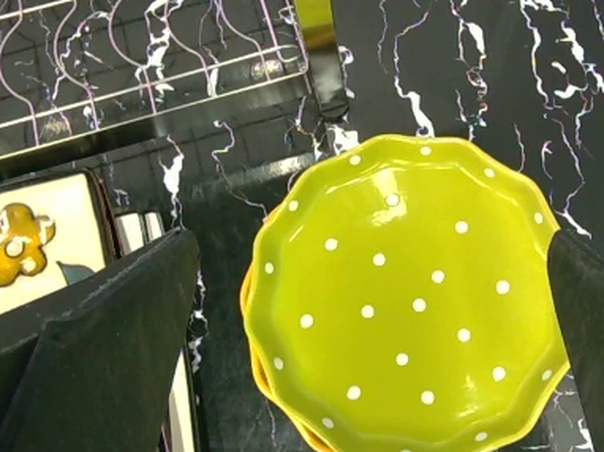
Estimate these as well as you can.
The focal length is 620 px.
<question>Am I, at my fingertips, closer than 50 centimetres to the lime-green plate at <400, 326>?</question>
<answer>Yes</answer>
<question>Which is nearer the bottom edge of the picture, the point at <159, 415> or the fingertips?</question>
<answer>The point at <159, 415></answer>
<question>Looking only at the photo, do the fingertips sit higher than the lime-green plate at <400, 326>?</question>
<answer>Yes</answer>
